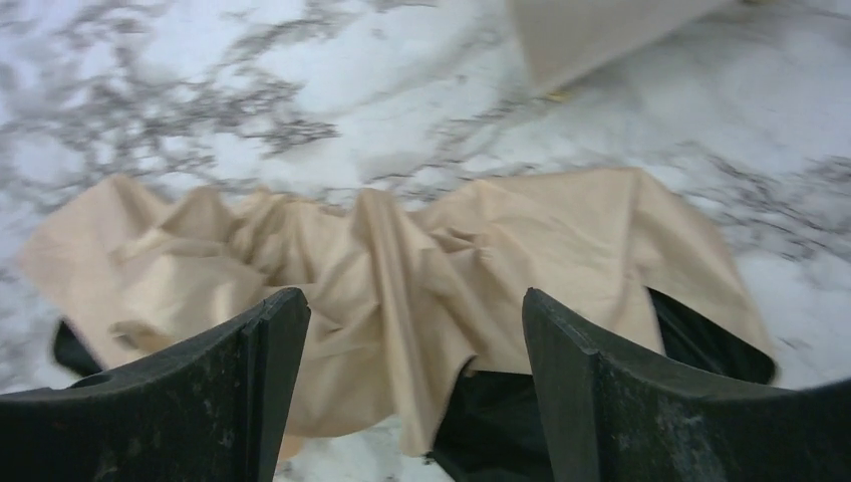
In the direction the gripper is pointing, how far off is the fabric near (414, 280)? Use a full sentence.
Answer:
Depth-wise, along the approach, the fabric near (414, 280) lies in front of the fingers by 0.059 m.
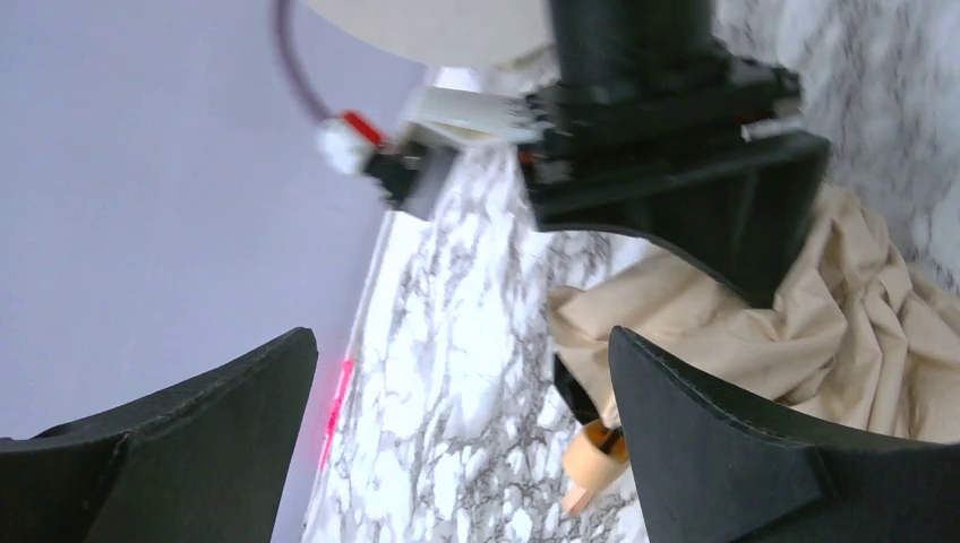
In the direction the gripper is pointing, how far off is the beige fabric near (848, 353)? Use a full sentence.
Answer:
Depth-wise, along the approach, the beige fabric near (848, 353) lies in front of the fingers by 0.016 m.
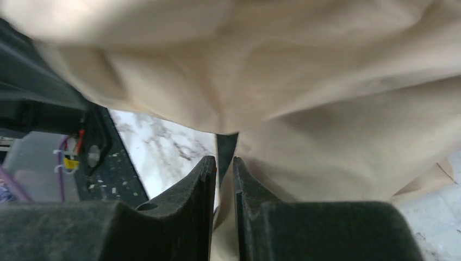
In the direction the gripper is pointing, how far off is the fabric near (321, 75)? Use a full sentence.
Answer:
Depth-wise, along the approach, the fabric near (321, 75) lies in front of the fingers by 0.027 m.
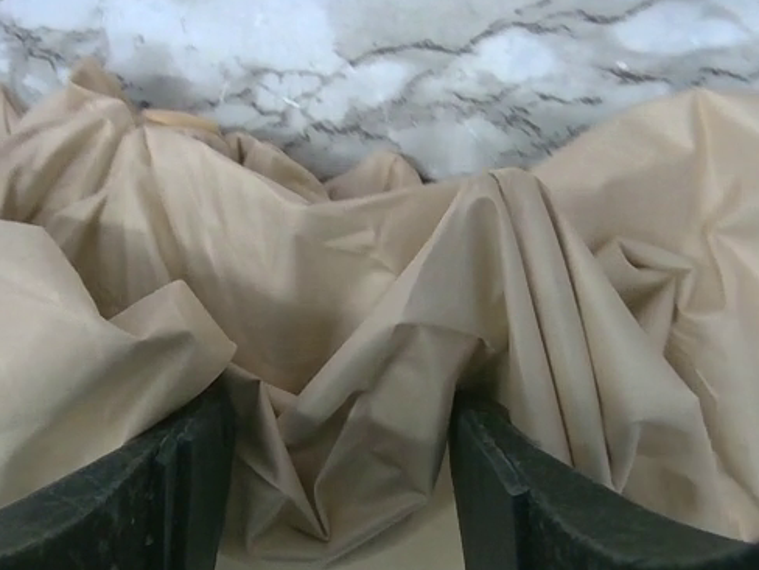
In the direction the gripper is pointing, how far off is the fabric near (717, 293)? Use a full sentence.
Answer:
Depth-wise, along the approach, the fabric near (717, 293) lies in front of the fingers by 0.021 m.
